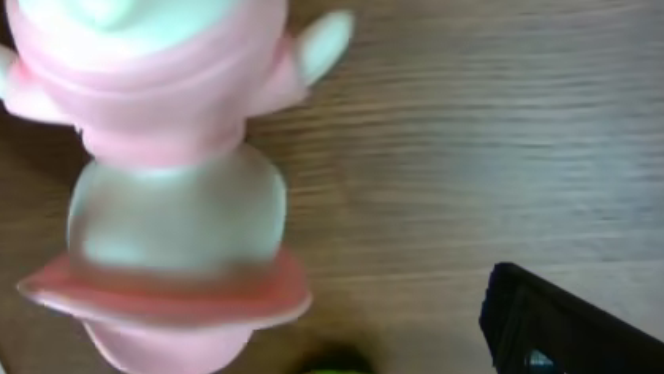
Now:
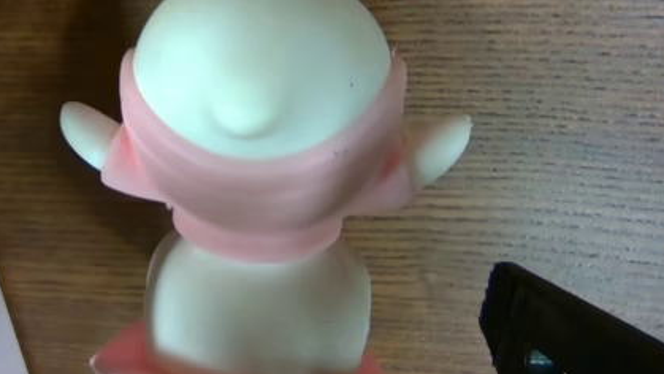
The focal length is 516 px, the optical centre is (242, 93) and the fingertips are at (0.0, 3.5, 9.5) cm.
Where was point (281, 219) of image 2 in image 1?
[173, 117]
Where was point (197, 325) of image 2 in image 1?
[117, 233]
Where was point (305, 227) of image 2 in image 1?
[199, 124]
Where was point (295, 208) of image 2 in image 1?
[181, 101]
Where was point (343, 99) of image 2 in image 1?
out of view
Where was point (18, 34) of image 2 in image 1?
out of view
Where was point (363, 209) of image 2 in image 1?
[260, 108]
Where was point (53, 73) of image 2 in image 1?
out of view
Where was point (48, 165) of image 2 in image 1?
out of view
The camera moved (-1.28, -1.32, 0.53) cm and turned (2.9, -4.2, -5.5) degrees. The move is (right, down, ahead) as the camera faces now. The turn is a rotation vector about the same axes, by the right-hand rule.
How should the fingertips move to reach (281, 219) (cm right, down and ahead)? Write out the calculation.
Same point in image 1: (173, 117)
Lens distortion: small
With the camera's turn undone = (173, 117) rotated by (-2.9, 4.2, 5.5) degrees = (208, 138)
Disparity in y = 138 - 219 = -81 px
Pixels from centre = 138 - 93 = 45 px
Depth = (focal length * move down - pixels from centre * move ahead) / disparity = (516 * (-1.32) - 45 * 0.53) / (-81) = (-681.12 - 23.85) / (-81) = -704.97 / (-81) = 8.7 cm
Right of the camera = (x - centre x) * depth / focal length = (281 - 242) * 8.7 / 516 = 0.7 cm
Down from the camera = (y - centre y) * depth / focal length = (219 - 93) * 8.7 / 516 = 2.1 cm
From the fingertips = (right, down, depth) - fingertips = (0.7, 2.1, 8.7) - (0.0, 3.5, 9.5) = (0.7, -1.4, -0.8) cm
Would the fingertips close on that exact spot? maybe
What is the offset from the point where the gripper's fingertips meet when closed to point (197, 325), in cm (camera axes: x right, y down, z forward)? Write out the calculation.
Same point in image 1: (117, 233)
Lens distortion: small
With the camera's turn undone = (117, 233) rotated by (-2.9, 4.2, 5.5) degrees = (141, 248)
Disparity in y = 248 - 325 = -77 px
Pixels from centre = 248 - 93 = 155 px
Depth = (focal length * move down - pixels from centre * move ahead) / disparity = (516 * (-1.32) - 155 * 0.53) / (-77) = (-681.12 - 82.15) / (-77) = -763.27 / (-77) = 9.9 cm
Right of the camera = (x - centre x) * depth / focal length = (197 - 242) * 9.9 / 516 = -0.9 cm
Down from the camera = (y - centre y) * depth / focal length = (325 - 93) * 9.9 / 516 = 4.5 cm
From the fingertips = (right, down, depth) - fingertips = (-0.9, 4.5, 9.9) - (0.0, 3.5, 9.5) = (-0.9, 1.0, 0.4) cm
Would the fingertips close on that exact spot? maybe
